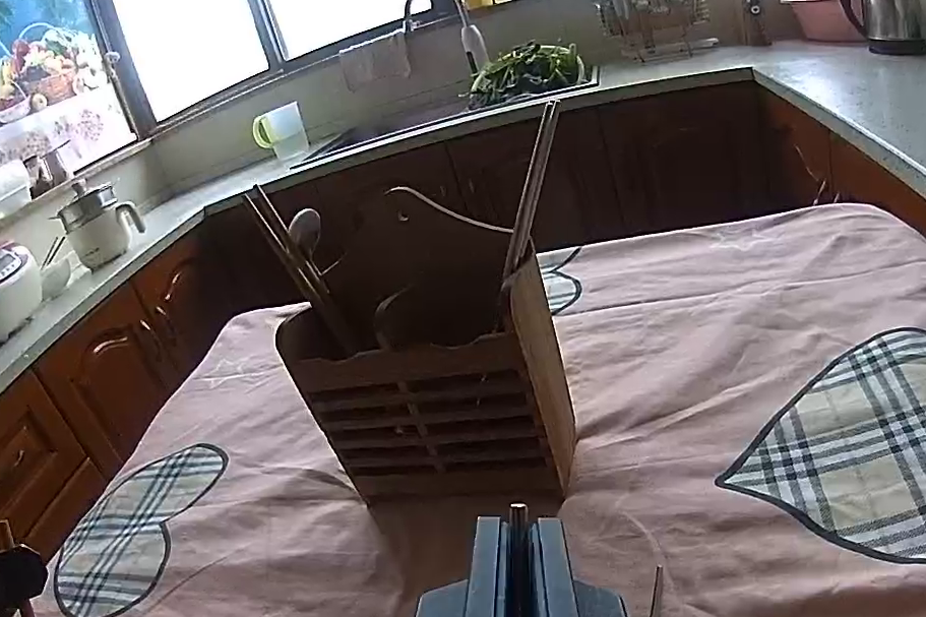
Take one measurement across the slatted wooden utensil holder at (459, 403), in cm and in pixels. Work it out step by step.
True size: about 18.8 cm
Opposite edges: (383, 195), (452, 495)
Apparent size = sqrt((452 - 383)^2 + (495 - 195)^2) = 308 px
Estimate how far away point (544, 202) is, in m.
1.42
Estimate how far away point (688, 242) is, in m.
0.61
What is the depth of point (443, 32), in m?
1.68
